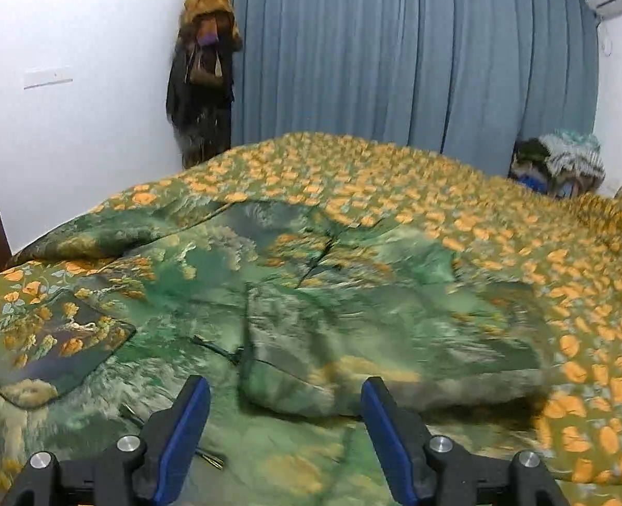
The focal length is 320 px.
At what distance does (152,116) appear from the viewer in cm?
197.0

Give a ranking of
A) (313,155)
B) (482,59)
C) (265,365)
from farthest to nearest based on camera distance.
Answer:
(482,59) > (313,155) > (265,365)

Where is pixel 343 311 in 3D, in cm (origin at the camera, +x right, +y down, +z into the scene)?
(3.0, 5.4, 29.1)

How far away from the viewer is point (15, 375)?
0.522 ft

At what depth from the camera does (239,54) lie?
7.243 feet

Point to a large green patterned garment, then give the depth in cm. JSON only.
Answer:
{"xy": [331, 310], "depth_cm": 28.9}

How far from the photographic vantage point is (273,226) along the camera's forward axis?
19.67 inches

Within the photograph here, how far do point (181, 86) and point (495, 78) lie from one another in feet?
7.204

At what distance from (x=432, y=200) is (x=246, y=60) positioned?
2.148 meters

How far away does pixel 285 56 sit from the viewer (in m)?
2.132

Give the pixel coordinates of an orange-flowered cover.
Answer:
[575, 259]

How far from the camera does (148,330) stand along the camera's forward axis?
25.5cm

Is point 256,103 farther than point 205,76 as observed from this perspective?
Yes

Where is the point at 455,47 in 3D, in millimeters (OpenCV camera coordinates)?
(1040, -1482, 1748)

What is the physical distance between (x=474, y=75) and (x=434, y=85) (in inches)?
12.68

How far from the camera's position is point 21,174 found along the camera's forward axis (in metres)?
1.138

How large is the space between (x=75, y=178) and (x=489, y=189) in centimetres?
218.2

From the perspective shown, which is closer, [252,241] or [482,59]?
[252,241]

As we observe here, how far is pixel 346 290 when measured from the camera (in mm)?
333
